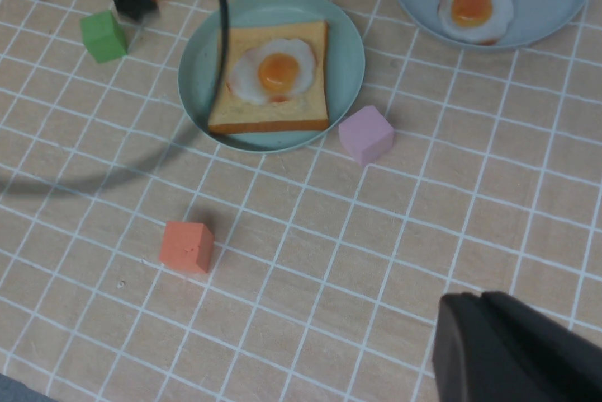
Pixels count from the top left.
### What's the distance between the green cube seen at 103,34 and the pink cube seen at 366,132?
29 cm.

